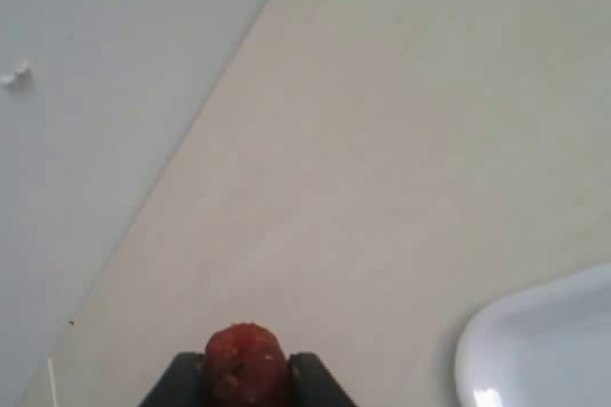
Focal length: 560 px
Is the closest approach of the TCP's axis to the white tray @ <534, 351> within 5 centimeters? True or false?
False.
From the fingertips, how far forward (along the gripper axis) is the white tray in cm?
6.7
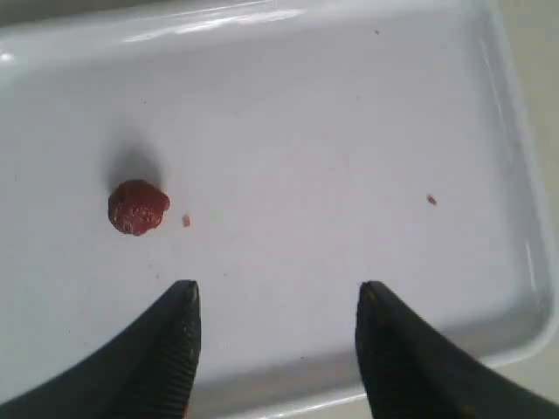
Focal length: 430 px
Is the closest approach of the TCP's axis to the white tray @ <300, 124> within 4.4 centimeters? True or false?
True.
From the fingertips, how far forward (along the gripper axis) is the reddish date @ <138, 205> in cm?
6.9
